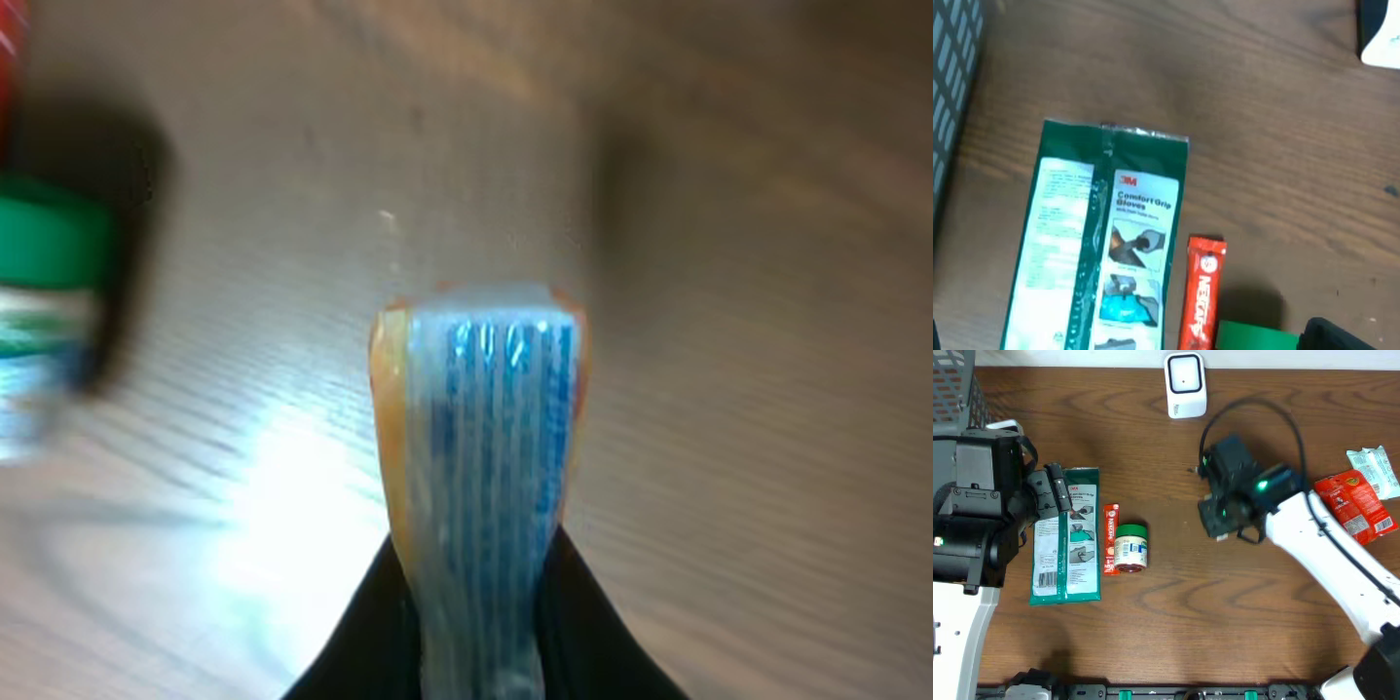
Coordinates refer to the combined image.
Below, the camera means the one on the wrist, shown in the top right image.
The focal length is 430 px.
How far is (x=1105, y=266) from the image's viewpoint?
0.36 metres

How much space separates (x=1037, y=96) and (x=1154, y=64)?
0.12 meters

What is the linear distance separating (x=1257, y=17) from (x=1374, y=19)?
0.11m

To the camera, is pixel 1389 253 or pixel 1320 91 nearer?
pixel 1389 253

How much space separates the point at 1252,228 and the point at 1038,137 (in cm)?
21.8

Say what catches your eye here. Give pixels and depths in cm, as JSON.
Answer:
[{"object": "long green glove package", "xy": [1092, 280], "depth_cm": 35.3}]

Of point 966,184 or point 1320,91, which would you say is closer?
point 966,184

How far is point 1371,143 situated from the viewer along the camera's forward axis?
45.4cm

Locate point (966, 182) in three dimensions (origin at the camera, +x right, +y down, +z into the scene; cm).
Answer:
(-18.3, 0.7, 37.0)

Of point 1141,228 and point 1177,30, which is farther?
point 1177,30

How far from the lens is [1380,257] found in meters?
0.42

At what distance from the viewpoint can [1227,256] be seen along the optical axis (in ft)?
1.29

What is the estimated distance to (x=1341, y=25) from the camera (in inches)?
19.32

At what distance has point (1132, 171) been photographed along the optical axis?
392 mm

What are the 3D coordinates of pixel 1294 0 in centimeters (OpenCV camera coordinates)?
(13.7, -19.0, 49.0)

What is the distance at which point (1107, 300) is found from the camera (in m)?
0.35

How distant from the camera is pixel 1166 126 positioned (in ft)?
1.38

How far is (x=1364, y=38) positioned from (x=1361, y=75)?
38mm
